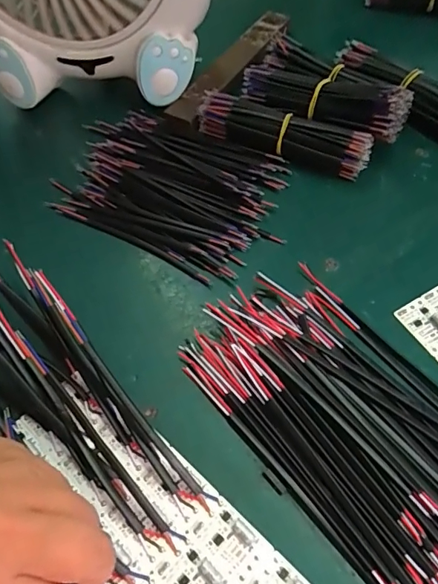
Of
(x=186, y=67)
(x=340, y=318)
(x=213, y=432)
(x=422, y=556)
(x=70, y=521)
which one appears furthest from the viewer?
(x=186, y=67)

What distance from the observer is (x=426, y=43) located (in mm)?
507

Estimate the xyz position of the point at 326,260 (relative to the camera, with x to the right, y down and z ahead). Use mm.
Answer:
(80, -23, 336)

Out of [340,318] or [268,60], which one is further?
[268,60]

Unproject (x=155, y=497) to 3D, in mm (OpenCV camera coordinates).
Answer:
(-35, 115, 248)

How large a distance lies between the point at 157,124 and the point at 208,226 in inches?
5.30

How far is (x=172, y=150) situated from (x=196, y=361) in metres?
0.201

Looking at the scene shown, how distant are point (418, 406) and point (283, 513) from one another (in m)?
0.102

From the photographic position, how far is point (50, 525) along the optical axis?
17.9cm

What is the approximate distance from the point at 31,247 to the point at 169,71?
19.5cm

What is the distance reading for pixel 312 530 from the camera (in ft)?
0.771

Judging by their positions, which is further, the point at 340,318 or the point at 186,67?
the point at 186,67

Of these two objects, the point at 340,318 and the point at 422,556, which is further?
the point at 340,318

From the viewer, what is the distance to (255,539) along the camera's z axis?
0.233 m

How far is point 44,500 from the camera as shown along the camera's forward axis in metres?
0.186

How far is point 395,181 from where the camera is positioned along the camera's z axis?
38.0cm

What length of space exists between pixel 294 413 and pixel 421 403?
0.078 m

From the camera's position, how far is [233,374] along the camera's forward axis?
28.1 cm

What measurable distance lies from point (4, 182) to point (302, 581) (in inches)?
14.67

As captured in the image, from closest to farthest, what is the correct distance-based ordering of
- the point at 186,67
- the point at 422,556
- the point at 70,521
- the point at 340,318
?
the point at 70,521, the point at 422,556, the point at 340,318, the point at 186,67

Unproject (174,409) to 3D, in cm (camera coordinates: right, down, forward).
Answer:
(-2.7, 7.3, 27.9)

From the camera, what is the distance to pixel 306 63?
417 millimetres

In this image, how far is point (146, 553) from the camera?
23.2 centimetres
